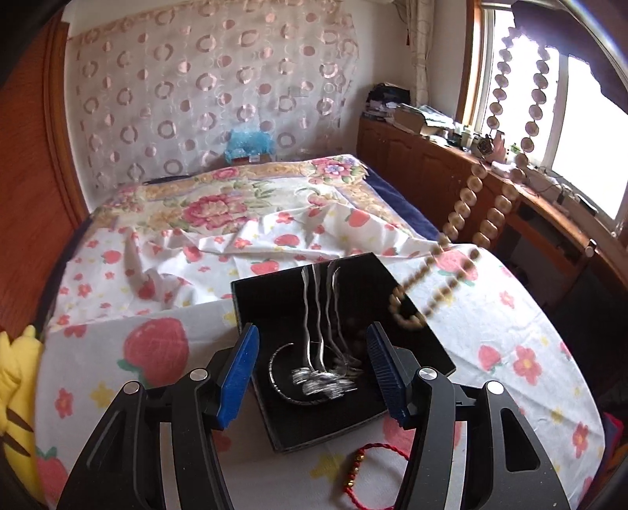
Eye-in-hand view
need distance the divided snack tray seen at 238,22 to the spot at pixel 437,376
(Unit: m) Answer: There isn't a divided snack tray in this view.
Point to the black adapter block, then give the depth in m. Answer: The camera can't see the black adapter block from here.
